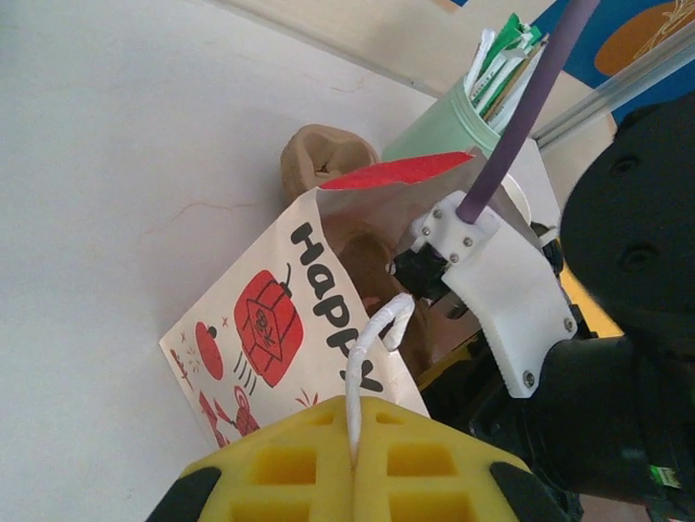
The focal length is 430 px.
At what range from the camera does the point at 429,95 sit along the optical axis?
763 millimetres

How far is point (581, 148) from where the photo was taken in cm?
88.2

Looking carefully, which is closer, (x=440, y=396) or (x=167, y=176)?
(x=440, y=396)

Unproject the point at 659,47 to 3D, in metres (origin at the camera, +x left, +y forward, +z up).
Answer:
(-0.553, 0.751, 0.377)

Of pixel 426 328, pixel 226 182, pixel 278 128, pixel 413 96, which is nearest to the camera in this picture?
pixel 426 328

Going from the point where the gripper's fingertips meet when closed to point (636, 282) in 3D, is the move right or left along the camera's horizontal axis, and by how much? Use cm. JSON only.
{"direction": "right", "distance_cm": 5.0}

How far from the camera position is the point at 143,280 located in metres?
0.362

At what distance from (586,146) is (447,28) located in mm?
417

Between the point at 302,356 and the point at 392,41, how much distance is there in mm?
634

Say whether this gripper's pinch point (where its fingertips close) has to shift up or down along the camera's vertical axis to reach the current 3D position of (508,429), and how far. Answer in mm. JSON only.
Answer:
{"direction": "down", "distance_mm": 26}

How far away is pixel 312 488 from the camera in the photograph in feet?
0.196

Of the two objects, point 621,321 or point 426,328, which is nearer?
point 621,321

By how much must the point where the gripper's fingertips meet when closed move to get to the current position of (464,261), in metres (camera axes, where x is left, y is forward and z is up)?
(-0.041, 0.064, 0.034)

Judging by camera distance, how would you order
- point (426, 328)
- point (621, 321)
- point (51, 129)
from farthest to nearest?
point (51, 129)
point (426, 328)
point (621, 321)

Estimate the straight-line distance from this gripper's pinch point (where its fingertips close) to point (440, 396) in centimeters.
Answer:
9.3

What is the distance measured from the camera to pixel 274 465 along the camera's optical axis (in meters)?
0.072

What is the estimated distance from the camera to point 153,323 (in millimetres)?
353

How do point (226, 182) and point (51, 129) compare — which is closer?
point (51, 129)

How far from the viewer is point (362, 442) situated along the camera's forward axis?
7.1cm

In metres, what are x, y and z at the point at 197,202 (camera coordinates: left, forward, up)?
(0.148, 0.417, 0.056)

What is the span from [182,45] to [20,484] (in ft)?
1.454

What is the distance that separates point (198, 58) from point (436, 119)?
28.6 centimetres

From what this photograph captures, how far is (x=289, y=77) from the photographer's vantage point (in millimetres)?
557

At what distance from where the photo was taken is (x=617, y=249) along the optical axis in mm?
82

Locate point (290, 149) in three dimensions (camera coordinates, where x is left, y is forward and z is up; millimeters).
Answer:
(56, 416, 108)

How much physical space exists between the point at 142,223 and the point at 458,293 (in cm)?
31.9
